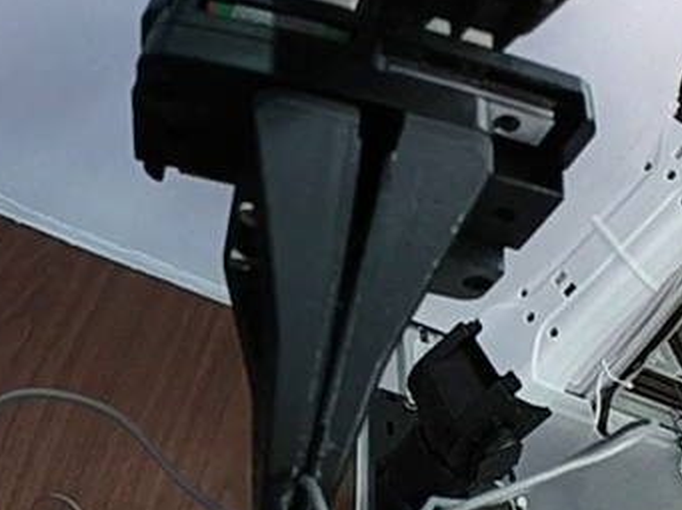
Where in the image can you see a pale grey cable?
[45,395]

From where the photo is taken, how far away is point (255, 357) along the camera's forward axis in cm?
14.7

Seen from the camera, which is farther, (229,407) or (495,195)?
(229,407)

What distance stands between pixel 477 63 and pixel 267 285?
6.5 centimetres

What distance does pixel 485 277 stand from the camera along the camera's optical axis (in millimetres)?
173

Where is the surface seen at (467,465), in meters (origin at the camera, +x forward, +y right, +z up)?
(0.416, 0.082, -0.135)

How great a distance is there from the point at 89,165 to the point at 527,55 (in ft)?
1.302

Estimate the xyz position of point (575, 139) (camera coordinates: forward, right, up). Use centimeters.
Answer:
(14.5, 5.3, 2.6)

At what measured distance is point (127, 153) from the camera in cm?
57.6

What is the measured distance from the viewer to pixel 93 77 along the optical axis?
1.753 ft

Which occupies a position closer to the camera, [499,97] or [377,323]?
[377,323]

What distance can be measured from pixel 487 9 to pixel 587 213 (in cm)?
55.4

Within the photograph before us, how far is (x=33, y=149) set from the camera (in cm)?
57.0

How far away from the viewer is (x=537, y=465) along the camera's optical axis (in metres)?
0.584

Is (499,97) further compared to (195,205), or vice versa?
(195,205)

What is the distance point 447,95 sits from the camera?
129 millimetres

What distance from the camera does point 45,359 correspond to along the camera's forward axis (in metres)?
0.445

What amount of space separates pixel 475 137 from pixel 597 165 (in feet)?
1.652
